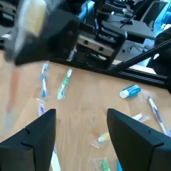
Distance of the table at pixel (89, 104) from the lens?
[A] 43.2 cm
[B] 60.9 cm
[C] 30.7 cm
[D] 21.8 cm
A
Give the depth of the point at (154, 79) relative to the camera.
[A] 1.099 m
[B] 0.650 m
B
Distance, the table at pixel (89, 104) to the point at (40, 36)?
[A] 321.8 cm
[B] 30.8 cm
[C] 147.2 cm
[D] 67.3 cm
B
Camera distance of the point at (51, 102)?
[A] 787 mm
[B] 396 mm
B
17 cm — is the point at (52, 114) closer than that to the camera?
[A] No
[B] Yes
B
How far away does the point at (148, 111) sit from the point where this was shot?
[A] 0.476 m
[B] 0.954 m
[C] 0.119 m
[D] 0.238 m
A
